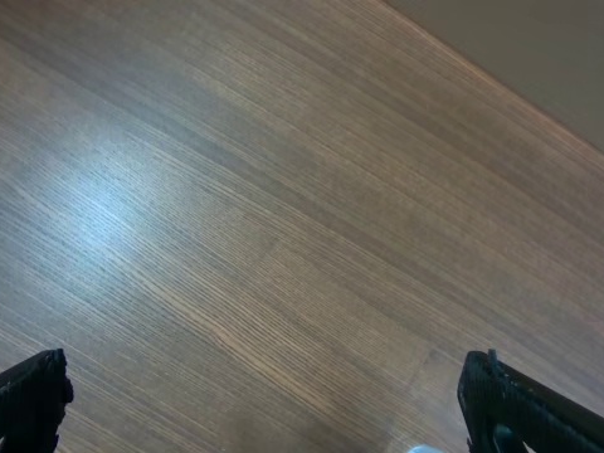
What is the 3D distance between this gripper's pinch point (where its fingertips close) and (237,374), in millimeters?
246

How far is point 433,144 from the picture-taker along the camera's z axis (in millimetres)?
416

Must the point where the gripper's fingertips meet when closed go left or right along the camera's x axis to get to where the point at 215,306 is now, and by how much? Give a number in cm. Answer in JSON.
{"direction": "left", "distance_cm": 6.2}

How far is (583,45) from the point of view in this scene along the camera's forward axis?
0.441 metres

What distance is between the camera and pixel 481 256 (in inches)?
15.68

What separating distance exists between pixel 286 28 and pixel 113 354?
0.344 meters

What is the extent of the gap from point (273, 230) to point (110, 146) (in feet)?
0.528

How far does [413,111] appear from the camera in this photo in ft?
1.378

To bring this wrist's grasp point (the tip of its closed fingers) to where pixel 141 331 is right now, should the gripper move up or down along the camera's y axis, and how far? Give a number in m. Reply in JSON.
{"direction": "down", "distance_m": 0.049}

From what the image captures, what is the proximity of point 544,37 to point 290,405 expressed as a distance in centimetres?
44.7

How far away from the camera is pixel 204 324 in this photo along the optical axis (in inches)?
12.82

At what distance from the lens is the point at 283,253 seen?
35.5cm

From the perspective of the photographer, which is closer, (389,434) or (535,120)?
(389,434)

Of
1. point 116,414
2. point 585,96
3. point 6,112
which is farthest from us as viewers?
point 585,96

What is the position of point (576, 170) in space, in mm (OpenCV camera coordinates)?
(284, -58, 447)

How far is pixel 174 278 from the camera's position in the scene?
32.8 centimetres

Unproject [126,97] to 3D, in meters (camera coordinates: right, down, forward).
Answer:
(-0.160, -0.117, 0.357)

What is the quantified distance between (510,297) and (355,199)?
170mm

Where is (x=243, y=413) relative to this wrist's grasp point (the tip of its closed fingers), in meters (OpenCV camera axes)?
(-0.037, 0.113, 0.222)

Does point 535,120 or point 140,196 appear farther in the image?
point 535,120

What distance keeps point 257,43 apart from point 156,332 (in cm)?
28.8

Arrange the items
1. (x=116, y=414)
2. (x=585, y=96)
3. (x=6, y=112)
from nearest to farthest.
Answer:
(x=116, y=414) → (x=6, y=112) → (x=585, y=96)

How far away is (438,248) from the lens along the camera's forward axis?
39.0cm

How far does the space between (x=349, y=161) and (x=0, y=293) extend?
0.314 metres

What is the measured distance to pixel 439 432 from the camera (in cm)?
35.0

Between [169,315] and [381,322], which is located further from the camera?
[381,322]

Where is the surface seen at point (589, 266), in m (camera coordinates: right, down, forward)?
(0.280, 0.039, 0.422)
